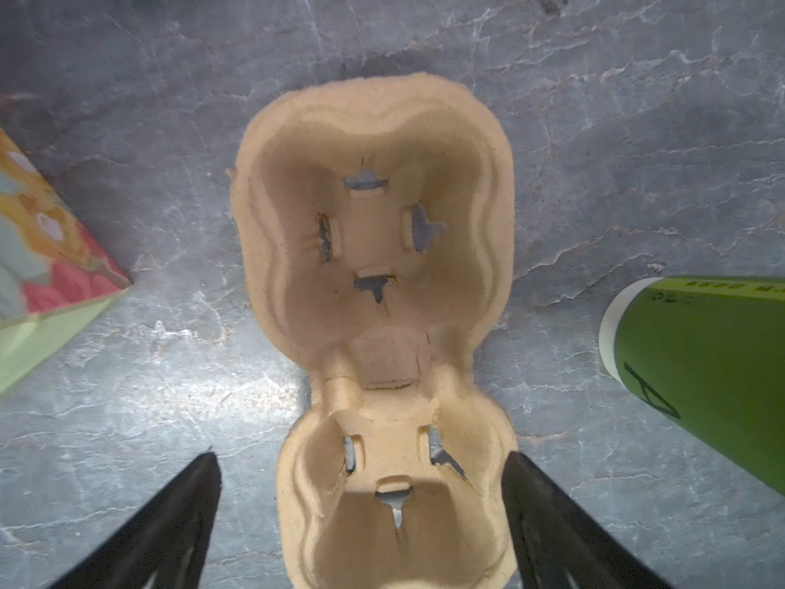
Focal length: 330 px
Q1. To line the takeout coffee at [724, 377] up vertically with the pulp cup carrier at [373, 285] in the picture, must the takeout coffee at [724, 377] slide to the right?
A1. No.

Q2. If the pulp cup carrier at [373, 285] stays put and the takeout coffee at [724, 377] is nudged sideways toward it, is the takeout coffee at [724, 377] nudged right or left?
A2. Left.

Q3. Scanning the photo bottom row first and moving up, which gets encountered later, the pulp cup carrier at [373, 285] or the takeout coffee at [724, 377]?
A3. The pulp cup carrier.

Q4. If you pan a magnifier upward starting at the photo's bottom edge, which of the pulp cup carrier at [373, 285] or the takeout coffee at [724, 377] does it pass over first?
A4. The takeout coffee.

